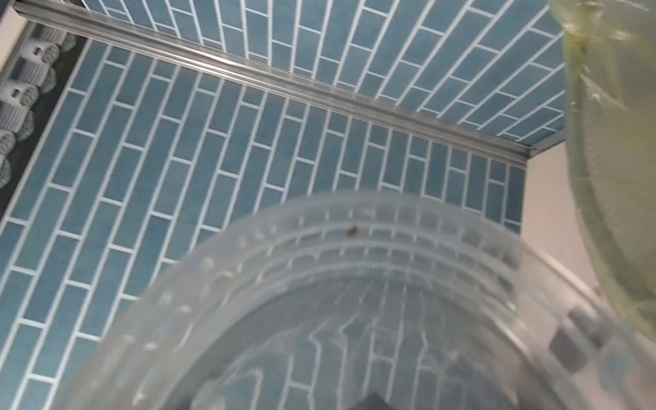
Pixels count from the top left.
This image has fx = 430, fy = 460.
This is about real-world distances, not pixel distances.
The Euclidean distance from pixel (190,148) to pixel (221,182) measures 7.7 cm.
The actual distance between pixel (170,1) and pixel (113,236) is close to 35.5 cm.
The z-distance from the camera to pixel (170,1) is 64.4 cm.
